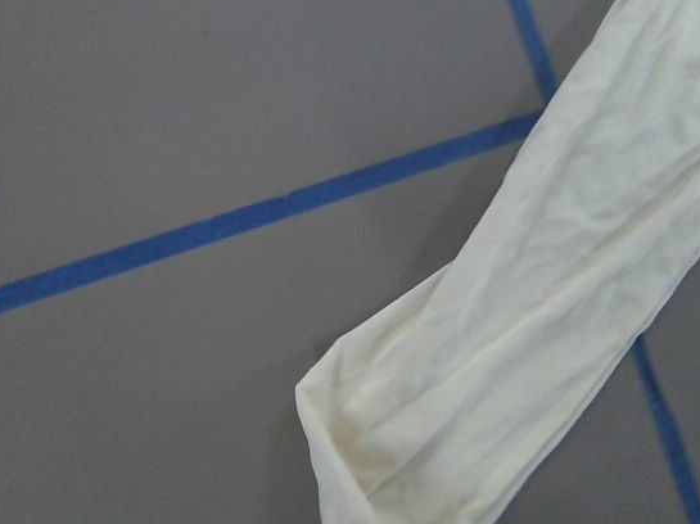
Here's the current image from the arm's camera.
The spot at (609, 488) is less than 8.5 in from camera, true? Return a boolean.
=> false
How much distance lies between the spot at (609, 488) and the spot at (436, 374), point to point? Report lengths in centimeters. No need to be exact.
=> The distance is about 11 cm.
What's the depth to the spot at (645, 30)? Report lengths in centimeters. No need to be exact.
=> 29 cm from the camera.
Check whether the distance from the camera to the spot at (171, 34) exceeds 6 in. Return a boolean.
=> true
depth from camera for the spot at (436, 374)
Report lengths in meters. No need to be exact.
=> Maybe 0.25 m.
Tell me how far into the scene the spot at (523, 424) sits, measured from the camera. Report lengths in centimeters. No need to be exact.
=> I'd estimate 26 cm.
